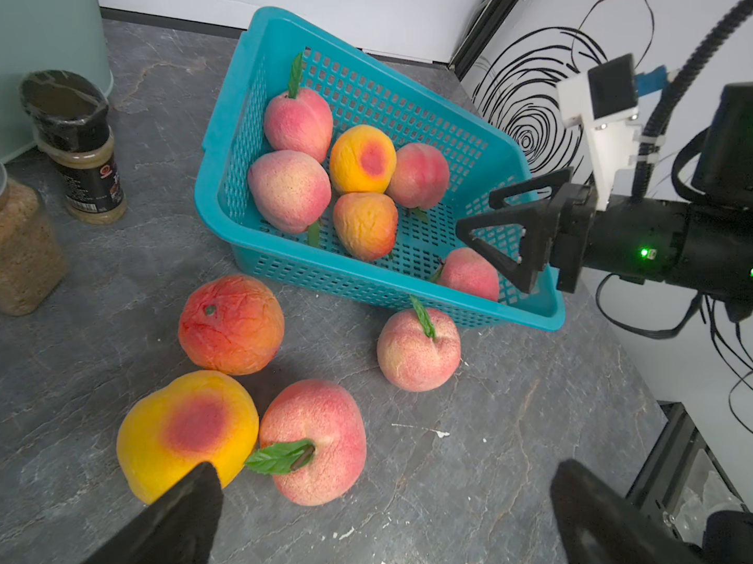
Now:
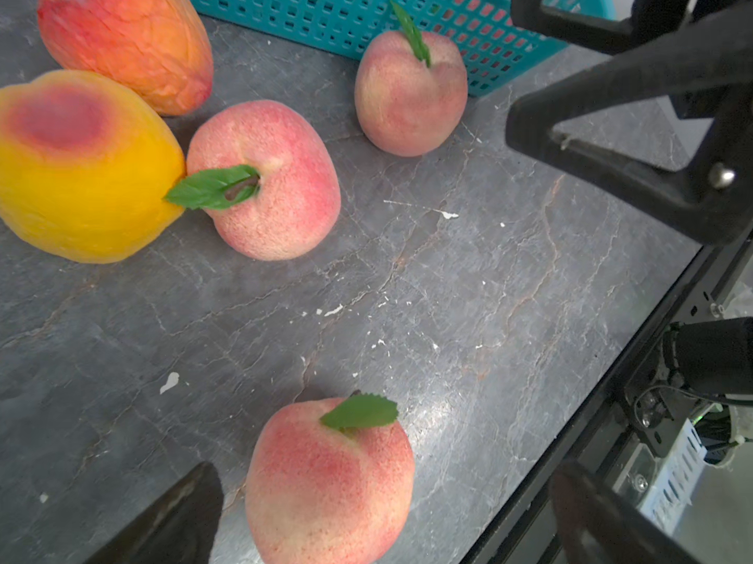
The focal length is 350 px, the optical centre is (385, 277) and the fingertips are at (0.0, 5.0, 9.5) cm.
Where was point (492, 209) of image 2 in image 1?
[476, 426]
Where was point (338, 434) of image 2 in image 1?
out of view
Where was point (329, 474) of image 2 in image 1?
out of view
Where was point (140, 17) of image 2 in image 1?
[251, 333]
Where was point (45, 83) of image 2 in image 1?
[188, 393]
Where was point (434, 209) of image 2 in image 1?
[430, 429]
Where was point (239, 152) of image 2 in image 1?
[303, 430]
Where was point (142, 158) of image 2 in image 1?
[239, 442]
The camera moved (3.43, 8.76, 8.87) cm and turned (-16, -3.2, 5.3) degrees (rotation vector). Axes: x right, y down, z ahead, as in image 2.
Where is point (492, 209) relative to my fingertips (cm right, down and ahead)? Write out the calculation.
In image 1: (476, 426)
Lens distortion: small, but non-square pixels can throw off triangulation
Estimated depth ≈ 31.0 cm
Right of the camera ≈ 9.5 cm
Down from the camera ≈ -5.7 cm
Offset = (right, down, depth) − fingertips = (9.5, -5.7, 31.0) − (0.0, 5.0, 9.5) = (9.5, -10.7, 21.5) cm
If I closed now, would that point be between the fingertips? no
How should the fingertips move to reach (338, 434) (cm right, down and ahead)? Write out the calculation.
In image 1: out of view, so can't triangulate
Estimated depth ≈ 15.3 cm
Right of the camera ≈ -2.1 cm
Down from the camera ≈ 6.4 cm
Offset = (right, down, depth) − fingertips = (-2.1, 6.4, 15.3) − (0.0, 5.0, 9.5) = (-2.1, 1.4, 5.8) cm
If I closed now, would that point be between the fingertips? no
